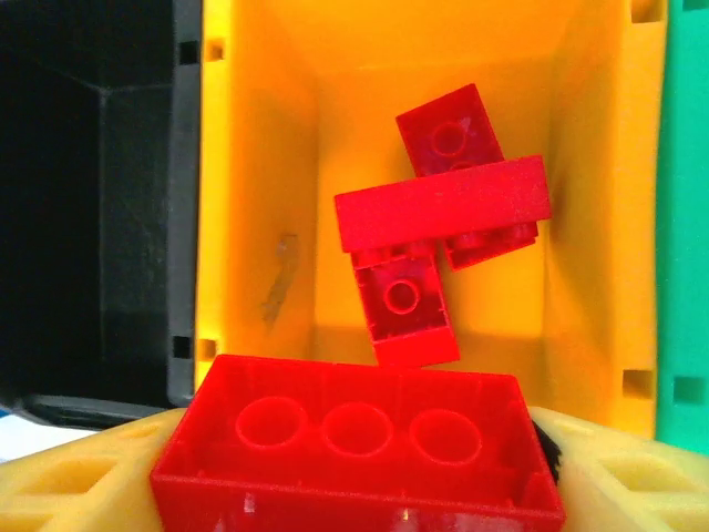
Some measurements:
Q: How far into the scene is the orange bin located at x=255, y=166, counting from the camera? (Unit: inches)
A: 5.6
Q: Which one is deeper in the image, the red brick located at x=355, y=449 or the point at x=373, y=139?
A: point at x=373, y=139
Q: Would you say the point at x=54, y=115 or the point at x=666, y=478 is farther from the camera?
A: point at x=54, y=115
